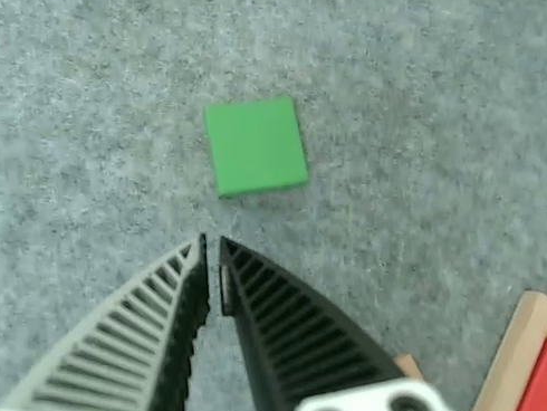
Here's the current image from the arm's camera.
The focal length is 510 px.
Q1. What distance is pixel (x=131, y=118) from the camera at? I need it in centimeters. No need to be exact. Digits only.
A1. 17

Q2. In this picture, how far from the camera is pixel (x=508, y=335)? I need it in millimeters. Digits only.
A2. 198

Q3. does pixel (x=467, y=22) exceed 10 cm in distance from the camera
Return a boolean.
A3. true

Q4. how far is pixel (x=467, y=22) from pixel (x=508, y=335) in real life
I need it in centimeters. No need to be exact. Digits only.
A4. 12

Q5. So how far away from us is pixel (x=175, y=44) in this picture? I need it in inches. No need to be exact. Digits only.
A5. 7

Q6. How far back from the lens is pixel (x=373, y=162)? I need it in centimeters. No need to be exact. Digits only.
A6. 19

